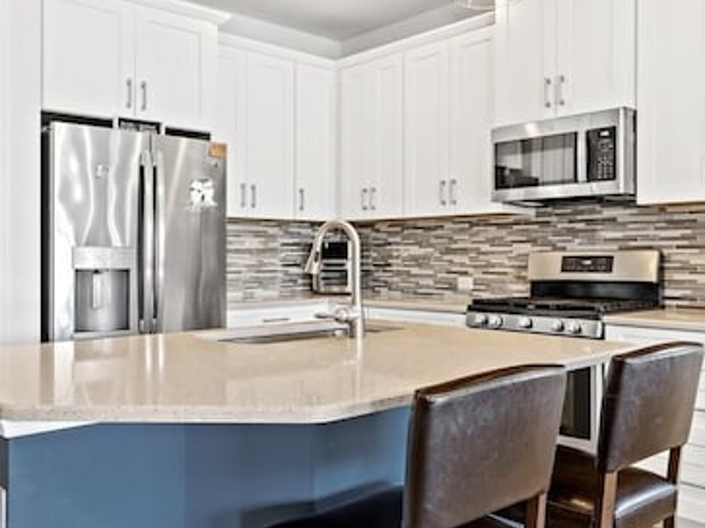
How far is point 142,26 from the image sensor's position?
3.77 meters

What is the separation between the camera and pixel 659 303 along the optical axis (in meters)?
3.59

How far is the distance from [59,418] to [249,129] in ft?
11.3

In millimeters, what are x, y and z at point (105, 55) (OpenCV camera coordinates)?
(-1215, -1029, 3620)

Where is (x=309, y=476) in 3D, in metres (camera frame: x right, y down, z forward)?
(-0.10, 0.49, 1.69)

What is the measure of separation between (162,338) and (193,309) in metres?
1.46

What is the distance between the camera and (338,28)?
5.07 m

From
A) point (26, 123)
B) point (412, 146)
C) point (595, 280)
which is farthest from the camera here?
point (412, 146)

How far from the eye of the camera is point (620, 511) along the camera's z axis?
1685 mm

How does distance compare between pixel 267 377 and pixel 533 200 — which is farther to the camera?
pixel 533 200

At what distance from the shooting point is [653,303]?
3.57m

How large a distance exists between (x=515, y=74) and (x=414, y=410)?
9.74 feet

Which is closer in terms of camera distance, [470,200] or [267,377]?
[267,377]

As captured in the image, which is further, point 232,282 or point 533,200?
point 232,282

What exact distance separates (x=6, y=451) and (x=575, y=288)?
10.3ft

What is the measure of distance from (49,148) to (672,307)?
9.90 feet

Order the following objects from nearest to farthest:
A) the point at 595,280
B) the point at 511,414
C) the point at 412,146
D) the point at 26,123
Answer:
the point at 511,414
the point at 26,123
the point at 595,280
the point at 412,146

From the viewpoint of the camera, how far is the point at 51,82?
3.45 metres

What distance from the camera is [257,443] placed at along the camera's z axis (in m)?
1.65

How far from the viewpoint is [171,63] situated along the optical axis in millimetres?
3890

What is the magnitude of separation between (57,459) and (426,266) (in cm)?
367

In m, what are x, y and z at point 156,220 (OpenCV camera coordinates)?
(-0.95, -0.21, 3.55)

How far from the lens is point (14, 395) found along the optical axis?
131 cm
